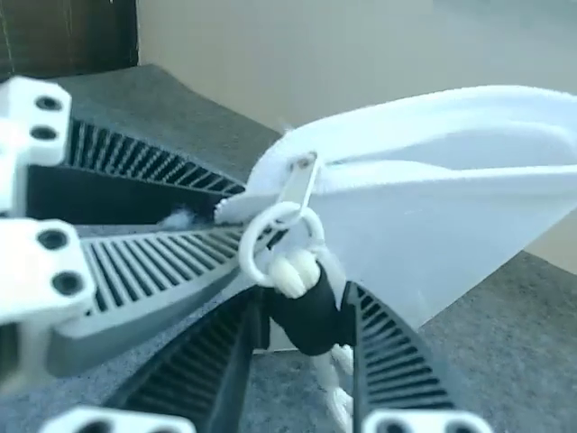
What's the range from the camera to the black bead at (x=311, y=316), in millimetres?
119 millimetres, roughly.
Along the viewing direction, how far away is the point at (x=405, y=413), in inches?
Maybe 3.0 inches.
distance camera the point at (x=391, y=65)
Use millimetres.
Roughly 454 millimetres from the viewpoint.
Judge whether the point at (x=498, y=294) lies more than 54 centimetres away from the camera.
No.
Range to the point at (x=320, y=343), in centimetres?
12.7 centimetres.
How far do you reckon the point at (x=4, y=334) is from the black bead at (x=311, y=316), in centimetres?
That's roughly 7.3 centimetres.
